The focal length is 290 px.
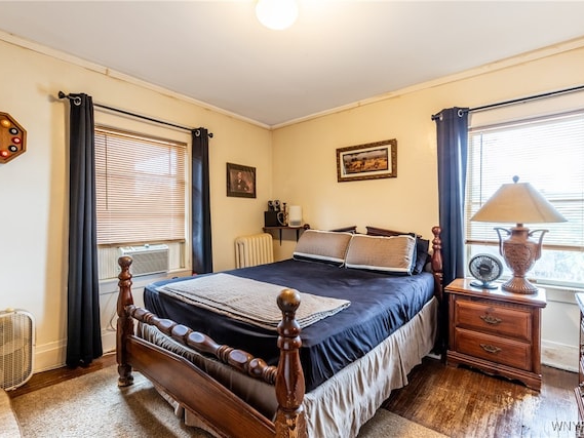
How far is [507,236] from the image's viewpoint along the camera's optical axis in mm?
2329

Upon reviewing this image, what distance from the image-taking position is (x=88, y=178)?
2298 millimetres

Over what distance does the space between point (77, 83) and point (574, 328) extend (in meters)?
4.44

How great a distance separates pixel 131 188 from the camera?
2.77 metres

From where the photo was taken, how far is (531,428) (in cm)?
165

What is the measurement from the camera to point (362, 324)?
153 cm

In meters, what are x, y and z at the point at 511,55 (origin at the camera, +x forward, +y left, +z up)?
(2.46, -1.82, 1.36)

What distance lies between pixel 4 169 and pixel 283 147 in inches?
116

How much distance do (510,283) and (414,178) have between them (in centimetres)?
126

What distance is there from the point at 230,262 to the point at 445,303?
242cm

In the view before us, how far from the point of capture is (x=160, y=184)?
3.00 metres

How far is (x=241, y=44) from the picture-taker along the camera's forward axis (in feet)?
7.15

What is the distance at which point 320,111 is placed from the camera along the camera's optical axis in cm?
365

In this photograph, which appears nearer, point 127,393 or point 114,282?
point 127,393

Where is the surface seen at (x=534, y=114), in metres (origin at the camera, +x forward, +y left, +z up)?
(2.41, -1.97, 0.85)

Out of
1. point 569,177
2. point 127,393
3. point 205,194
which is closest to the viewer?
point 127,393

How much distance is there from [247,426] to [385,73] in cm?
288

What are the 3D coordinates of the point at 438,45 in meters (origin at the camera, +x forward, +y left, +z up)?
(2.27, -1.14, 1.35)

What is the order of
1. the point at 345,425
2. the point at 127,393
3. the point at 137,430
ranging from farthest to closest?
the point at 127,393, the point at 137,430, the point at 345,425

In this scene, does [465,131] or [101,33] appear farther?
[465,131]

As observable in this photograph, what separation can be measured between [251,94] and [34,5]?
1.80m

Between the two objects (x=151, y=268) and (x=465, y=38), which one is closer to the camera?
(x=465, y=38)

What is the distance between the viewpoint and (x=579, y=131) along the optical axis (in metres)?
2.28
